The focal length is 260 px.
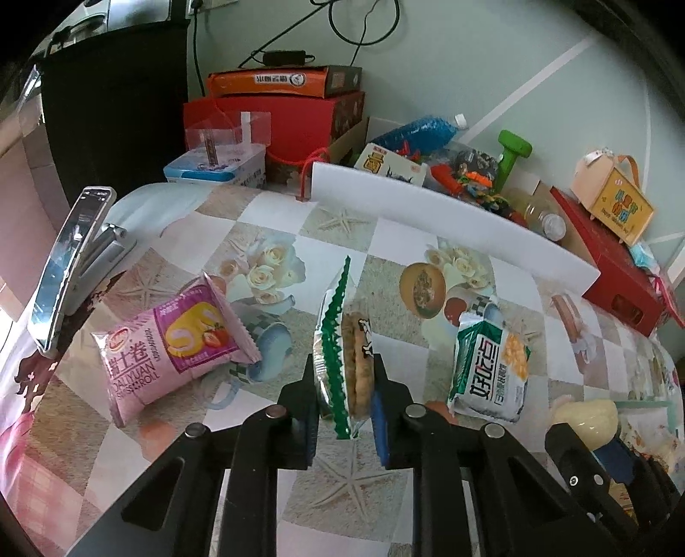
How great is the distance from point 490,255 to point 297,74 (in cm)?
36.3

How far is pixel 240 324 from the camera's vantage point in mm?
151

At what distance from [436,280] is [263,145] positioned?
336mm

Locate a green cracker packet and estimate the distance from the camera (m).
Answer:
[489,363], 0.145 m

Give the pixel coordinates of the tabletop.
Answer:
(384,252)

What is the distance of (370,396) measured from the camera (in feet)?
0.294

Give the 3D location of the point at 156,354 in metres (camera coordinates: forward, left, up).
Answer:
(0.114, 0.100, -0.032)

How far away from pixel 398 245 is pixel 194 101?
45.2cm

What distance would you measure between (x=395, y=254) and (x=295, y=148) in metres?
0.263

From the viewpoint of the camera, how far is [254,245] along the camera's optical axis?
0.211m

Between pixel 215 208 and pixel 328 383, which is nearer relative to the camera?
pixel 328 383

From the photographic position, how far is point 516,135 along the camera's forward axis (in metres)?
0.352

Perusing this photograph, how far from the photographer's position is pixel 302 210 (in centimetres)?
23.7

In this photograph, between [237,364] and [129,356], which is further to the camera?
[237,364]

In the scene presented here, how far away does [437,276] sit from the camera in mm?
210

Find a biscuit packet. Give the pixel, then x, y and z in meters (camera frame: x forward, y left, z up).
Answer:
[343,342], at (0.096, -0.001, -0.017)

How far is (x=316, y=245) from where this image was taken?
0.215 m

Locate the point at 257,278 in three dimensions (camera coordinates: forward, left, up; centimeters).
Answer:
(19.4, 6.4, 1.3)

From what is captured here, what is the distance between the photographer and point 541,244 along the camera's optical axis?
0.783 ft

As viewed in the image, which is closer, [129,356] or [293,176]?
[129,356]

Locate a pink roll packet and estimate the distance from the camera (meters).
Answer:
[171,347], 0.118 meters
